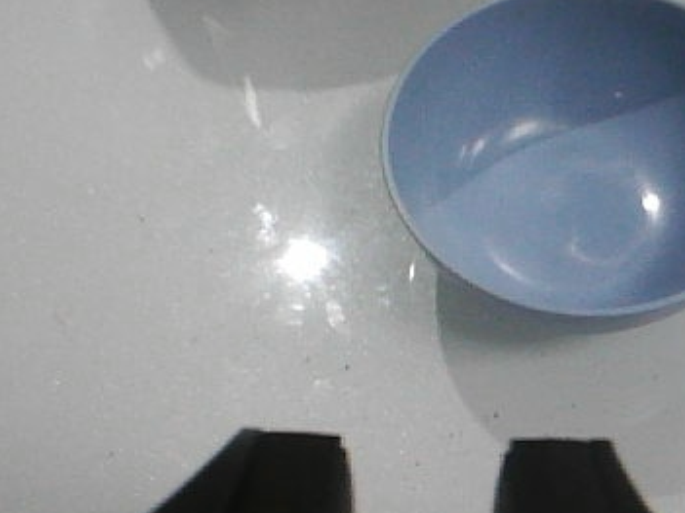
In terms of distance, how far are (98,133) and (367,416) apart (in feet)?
0.559

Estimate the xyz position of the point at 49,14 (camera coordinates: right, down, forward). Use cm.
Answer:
(-12.9, -10.7, 44.6)

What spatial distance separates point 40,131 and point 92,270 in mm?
74

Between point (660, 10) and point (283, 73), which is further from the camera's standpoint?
point (283, 73)

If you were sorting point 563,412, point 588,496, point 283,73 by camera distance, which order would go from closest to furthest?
1. point 588,496
2. point 563,412
3. point 283,73

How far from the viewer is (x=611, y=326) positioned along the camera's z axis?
29.2 centimetres

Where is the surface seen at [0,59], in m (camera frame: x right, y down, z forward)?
(-0.147, -0.085, 0.437)

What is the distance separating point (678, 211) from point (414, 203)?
3.83 inches

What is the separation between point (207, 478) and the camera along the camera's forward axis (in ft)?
0.339

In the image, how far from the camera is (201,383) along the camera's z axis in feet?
1.139

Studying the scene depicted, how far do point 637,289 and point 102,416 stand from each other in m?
0.194

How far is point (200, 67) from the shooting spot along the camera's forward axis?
1.376ft

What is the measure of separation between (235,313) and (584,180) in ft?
0.462

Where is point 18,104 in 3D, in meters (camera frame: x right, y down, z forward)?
(-0.135, -0.064, 0.422)

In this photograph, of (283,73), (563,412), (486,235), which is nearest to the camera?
(563,412)

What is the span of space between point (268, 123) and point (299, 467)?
30.5cm

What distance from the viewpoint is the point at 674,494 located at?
0.303 meters

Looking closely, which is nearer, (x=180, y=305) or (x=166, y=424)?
(x=166, y=424)

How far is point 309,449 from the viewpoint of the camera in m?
0.110

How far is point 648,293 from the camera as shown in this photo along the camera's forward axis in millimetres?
325

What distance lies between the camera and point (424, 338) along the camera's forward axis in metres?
0.343

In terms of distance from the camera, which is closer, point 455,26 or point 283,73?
point 455,26

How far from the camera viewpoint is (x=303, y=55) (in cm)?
41.6
